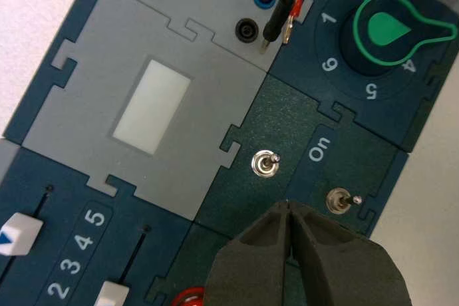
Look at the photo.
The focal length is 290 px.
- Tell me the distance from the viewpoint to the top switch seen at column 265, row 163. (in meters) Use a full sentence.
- The z-distance from the camera to the top switch seen at column 265, row 163 is 0.18 meters.
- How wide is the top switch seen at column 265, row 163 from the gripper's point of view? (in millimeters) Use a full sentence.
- From the image, the width of the top switch seen at column 265, row 163 is estimated at 17 millimeters.
